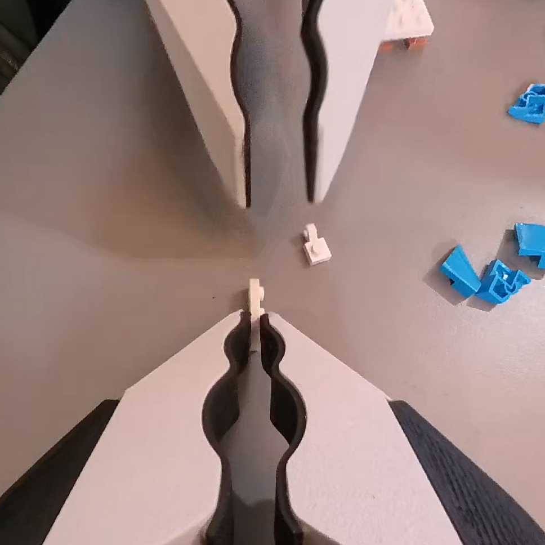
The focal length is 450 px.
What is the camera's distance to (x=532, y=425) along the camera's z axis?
15.7 cm

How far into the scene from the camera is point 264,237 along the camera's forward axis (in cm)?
17.6

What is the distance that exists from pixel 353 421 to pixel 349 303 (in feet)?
0.28

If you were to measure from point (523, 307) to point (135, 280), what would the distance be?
14.6 cm

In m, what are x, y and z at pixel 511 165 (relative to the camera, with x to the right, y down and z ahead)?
(0.099, -0.042, 0.206)

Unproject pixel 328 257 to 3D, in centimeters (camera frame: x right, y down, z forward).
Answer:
(2.0, -0.4, 17.3)

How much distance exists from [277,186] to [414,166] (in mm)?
58

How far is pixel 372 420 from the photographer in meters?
0.09

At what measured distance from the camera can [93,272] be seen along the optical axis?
0.16m

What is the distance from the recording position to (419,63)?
22.3cm

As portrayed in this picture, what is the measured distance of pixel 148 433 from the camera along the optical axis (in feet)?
0.27

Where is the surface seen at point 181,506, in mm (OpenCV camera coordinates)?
(-15, 38, 67)

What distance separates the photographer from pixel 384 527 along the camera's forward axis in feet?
0.21

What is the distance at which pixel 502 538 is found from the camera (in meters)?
0.06

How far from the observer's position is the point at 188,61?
13.9 centimetres
